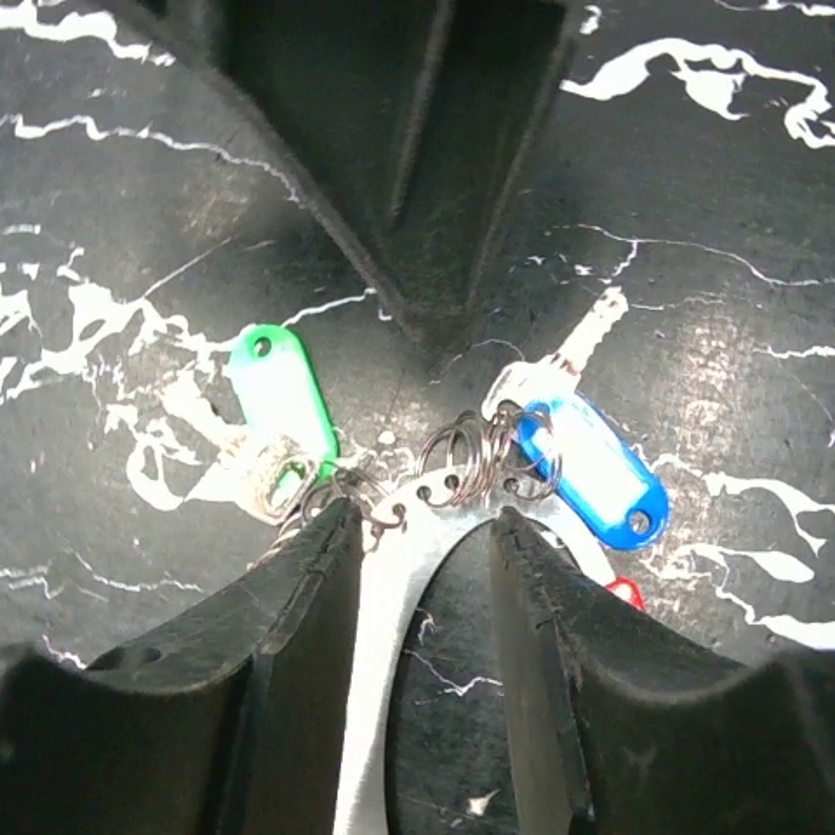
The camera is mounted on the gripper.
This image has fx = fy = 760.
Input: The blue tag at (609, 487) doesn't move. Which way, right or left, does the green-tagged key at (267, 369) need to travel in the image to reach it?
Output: right
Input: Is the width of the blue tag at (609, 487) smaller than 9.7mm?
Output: no
